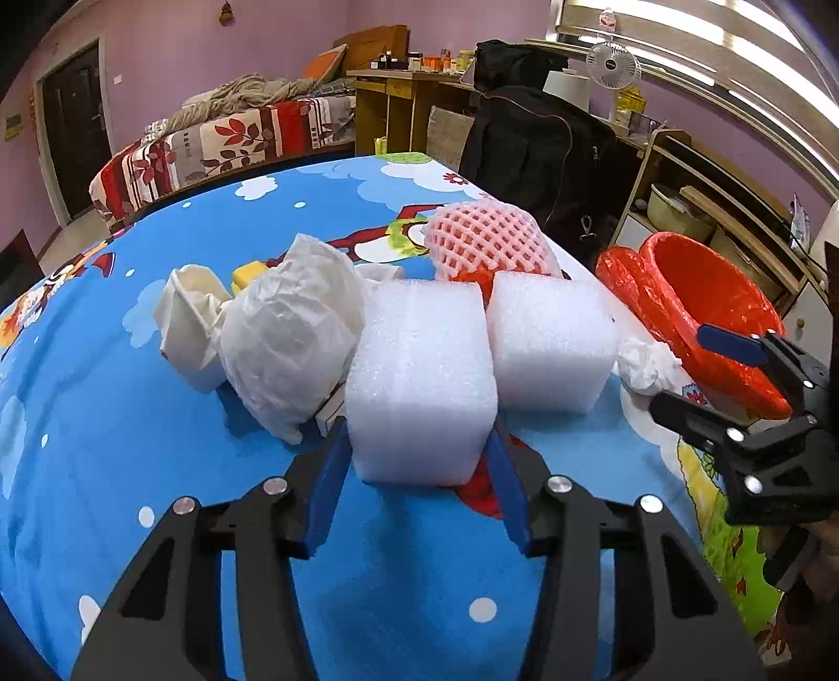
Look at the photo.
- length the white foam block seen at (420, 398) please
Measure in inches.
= 3.7
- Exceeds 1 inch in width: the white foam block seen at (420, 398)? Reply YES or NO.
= YES
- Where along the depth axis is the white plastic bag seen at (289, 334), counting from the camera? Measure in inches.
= 4.7
